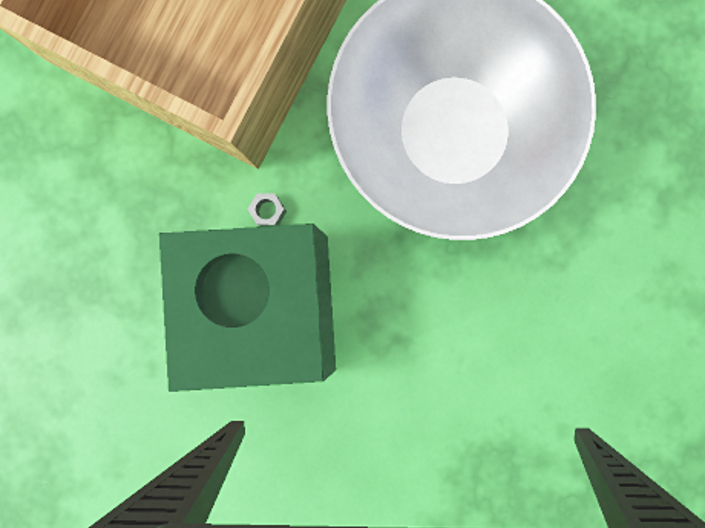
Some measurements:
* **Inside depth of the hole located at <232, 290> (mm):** 10
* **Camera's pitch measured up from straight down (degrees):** 6
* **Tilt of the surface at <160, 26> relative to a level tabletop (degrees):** 0
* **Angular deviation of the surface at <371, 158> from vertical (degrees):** 43
